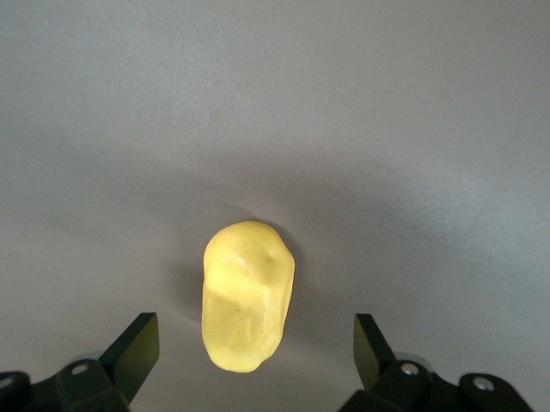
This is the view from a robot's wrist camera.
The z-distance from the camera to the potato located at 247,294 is 16.1 cm.
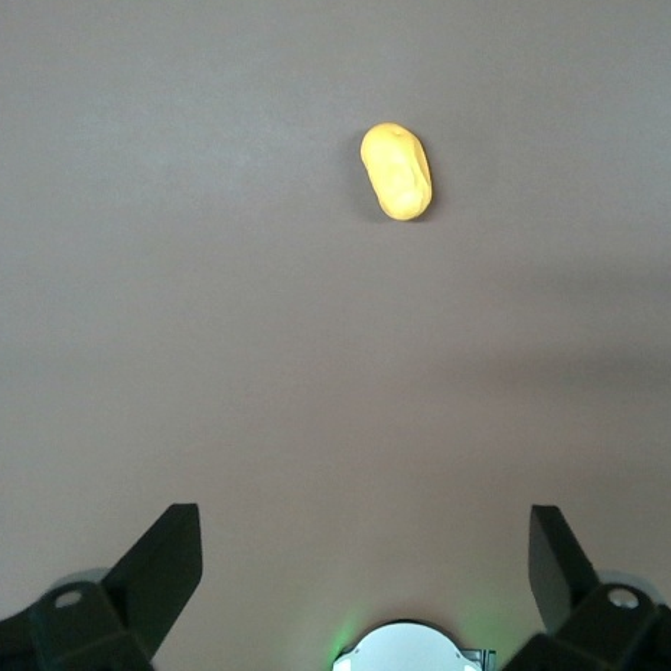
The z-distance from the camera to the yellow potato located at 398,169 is 50.0 cm.
